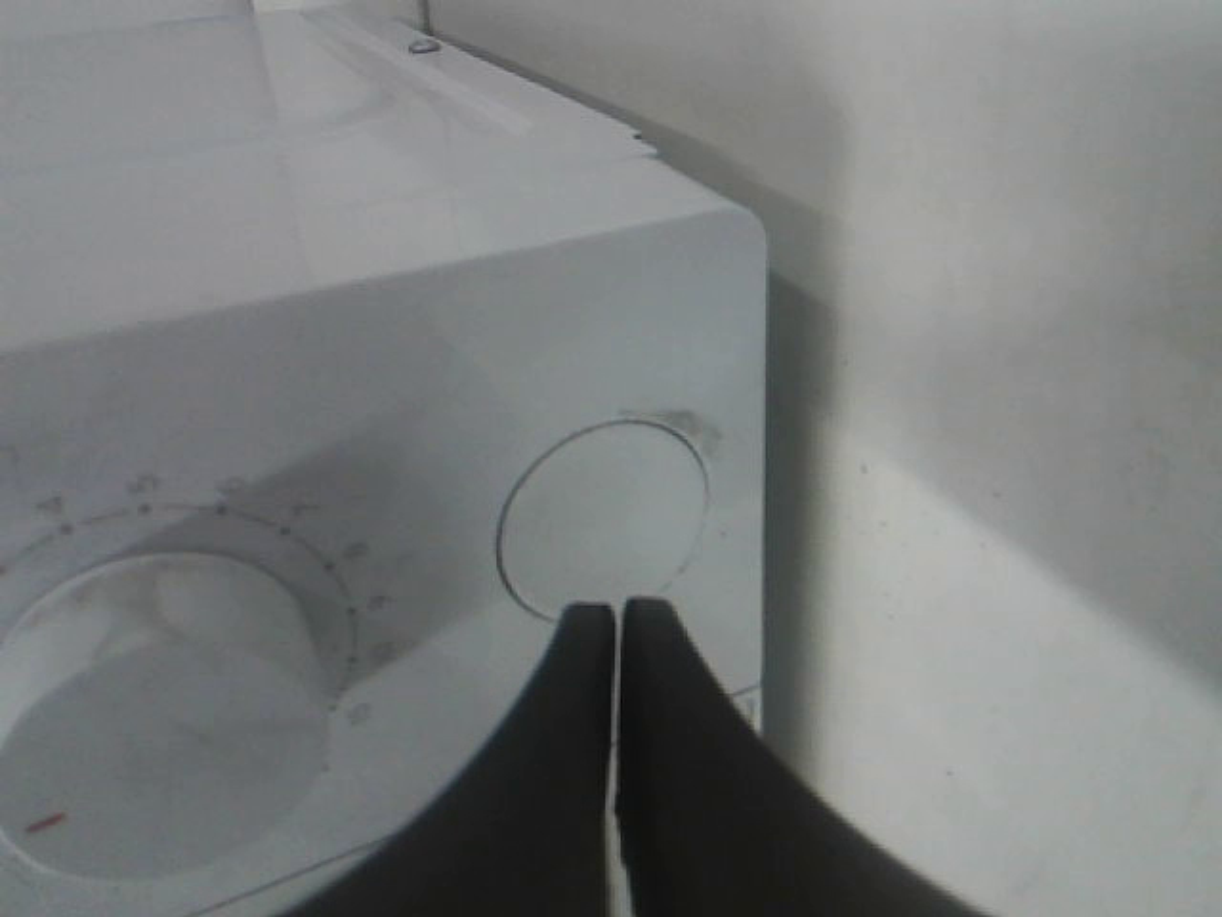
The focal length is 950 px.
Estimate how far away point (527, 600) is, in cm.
14.5
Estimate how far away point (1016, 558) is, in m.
0.131
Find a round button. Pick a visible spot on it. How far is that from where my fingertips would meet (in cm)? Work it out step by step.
Where the fingertips would meet: pixel (613, 669), depth ≈ 12.0 cm
Round button: pixel (604, 516), depth ≈ 14.4 cm
Ahead = object depth − fingertip depth = 14.4 − 12.0 = 2.4 cm
Right of the fingertips ≈ -0.1 cm
Down from the fingertips ≈ -1.7 cm
Total distance = √(ahead² + right² + down²) = √(2.4² + (-0.1)² + (-1.7)²) = 2.9 cm
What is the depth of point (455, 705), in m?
0.148
